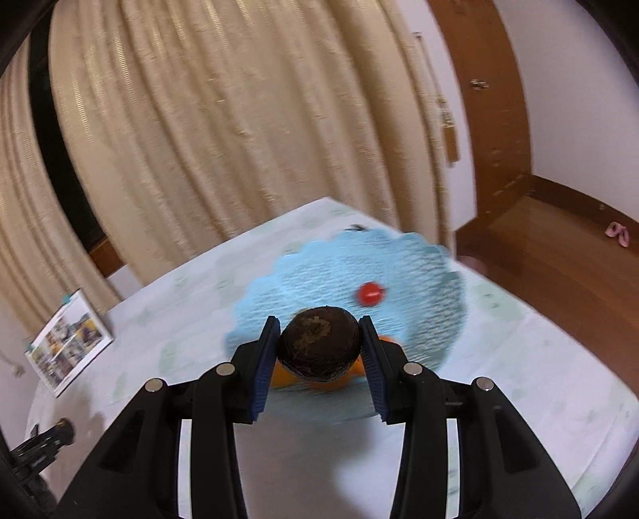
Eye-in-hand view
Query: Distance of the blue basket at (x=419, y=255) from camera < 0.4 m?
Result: Yes.
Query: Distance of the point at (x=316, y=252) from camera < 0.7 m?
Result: Yes.
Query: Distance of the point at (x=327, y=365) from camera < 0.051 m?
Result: No.
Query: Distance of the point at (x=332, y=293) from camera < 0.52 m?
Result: Yes.
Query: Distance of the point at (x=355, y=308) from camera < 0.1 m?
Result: No.
